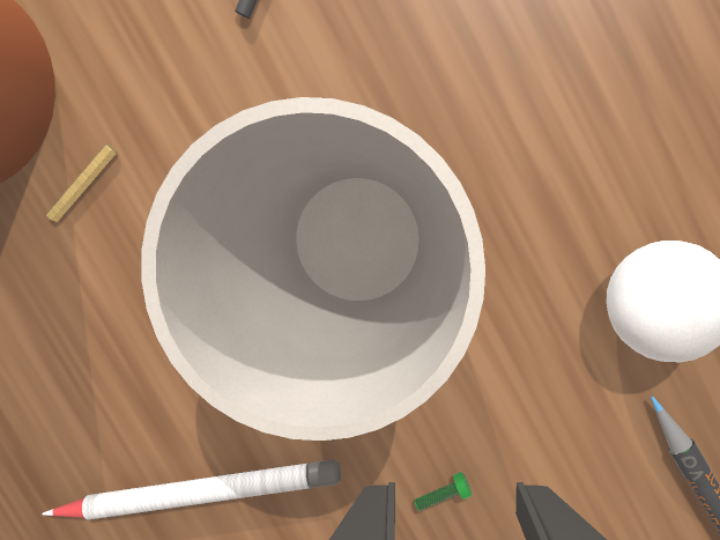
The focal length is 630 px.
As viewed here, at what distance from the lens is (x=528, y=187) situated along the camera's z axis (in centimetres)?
21.9

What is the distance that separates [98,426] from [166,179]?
5.96 inches

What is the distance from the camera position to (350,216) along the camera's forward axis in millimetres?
222

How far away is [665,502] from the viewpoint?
0.23 metres

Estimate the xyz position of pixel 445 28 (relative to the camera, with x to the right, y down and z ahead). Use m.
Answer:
(0.030, -0.083, 0.215)

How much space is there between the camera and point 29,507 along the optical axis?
0.25 metres

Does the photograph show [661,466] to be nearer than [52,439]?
Yes

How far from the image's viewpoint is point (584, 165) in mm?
216

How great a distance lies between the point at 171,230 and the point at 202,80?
0.11 m

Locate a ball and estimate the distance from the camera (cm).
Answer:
(673, 301), 18.1 cm

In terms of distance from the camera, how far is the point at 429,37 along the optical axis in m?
0.22

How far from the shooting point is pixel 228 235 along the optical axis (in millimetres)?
166

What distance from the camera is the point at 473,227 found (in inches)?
4.91

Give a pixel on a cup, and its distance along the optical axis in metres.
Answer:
(313, 268), 0.225 metres

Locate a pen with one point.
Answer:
(202,490)

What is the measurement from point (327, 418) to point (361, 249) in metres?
0.10

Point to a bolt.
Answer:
(445, 493)

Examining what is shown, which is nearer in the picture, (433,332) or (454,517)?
(433,332)

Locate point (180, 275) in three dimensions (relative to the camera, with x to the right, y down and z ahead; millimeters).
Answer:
(-40, 1, 143)

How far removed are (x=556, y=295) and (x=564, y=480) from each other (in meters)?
0.07
